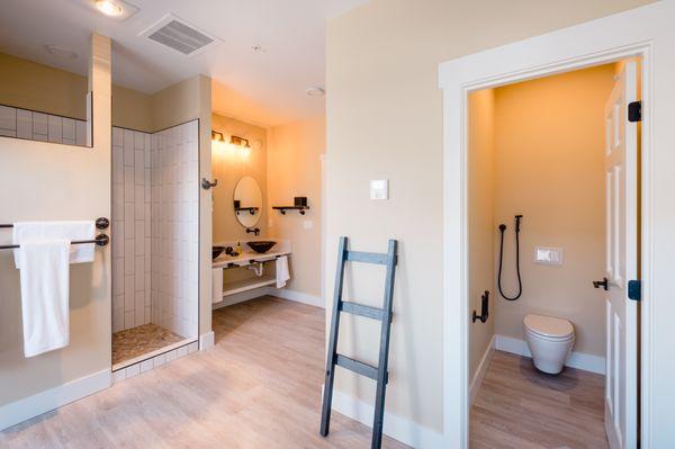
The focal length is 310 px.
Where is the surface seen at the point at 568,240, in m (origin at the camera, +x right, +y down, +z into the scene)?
(2.03, 0.14, 2.71)

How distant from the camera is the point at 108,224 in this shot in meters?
2.37

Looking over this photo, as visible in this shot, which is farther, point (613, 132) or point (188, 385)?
point (188, 385)

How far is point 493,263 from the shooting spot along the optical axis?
9.87 feet

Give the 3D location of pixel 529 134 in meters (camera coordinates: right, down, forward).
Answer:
(1.79, -0.84, 2.87)

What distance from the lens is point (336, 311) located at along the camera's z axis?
6.39ft

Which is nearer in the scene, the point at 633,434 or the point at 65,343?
the point at 633,434

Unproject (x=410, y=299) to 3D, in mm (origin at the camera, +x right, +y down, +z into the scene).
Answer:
(421, 438, 1786)

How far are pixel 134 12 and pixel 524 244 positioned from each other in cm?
363

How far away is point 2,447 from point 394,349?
2348mm

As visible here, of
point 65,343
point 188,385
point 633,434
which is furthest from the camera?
point 188,385

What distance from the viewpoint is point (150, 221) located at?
11.6 feet

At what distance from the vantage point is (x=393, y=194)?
1.83m

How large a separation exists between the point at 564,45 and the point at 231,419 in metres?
2.75

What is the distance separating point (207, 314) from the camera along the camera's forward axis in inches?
121

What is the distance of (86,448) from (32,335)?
77 centimetres

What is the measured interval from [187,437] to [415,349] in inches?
58.0

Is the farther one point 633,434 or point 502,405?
point 502,405

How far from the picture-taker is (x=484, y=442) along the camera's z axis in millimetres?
1809

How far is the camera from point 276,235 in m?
4.92

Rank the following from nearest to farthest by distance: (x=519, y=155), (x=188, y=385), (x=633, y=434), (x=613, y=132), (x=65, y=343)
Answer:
(x=633, y=434) → (x=613, y=132) → (x=65, y=343) → (x=188, y=385) → (x=519, y=155)

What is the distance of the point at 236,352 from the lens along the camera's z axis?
2.99 meters

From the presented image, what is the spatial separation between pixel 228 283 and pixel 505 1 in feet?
13.6
